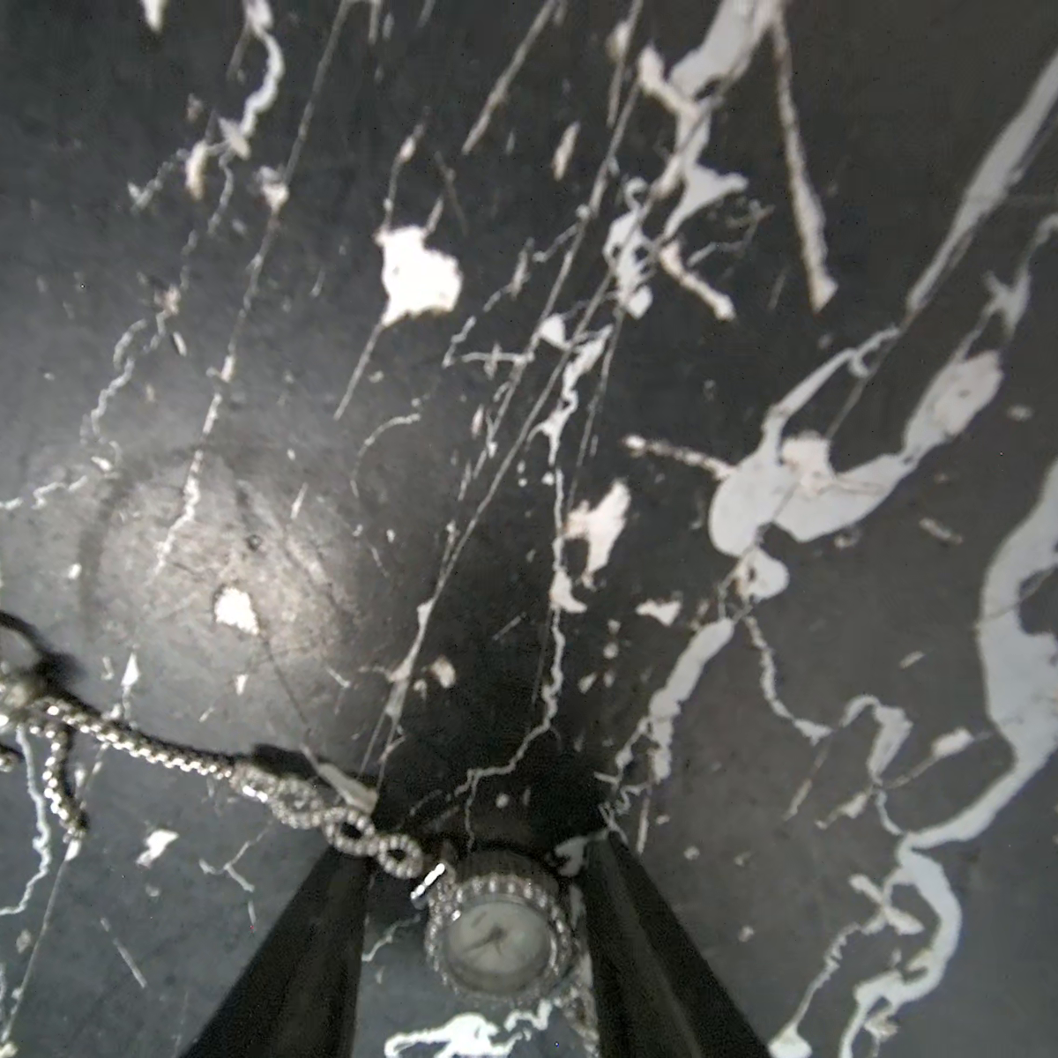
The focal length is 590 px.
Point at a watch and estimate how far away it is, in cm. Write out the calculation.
Position in the image: (499, 935)
Opposite edges: (492, 1000), (509, 852)
Apparent size = √((509 - 492)² + (1000 - 852)²) = 149 px
Actual size ≈ 2.4 cm
Distance from the camera = focal length × actual size / apparent size = 590 × 2.4 / 149 = 9.5 cm
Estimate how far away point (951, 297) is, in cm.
7.5
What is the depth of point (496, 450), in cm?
8.1
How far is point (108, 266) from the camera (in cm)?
7.6
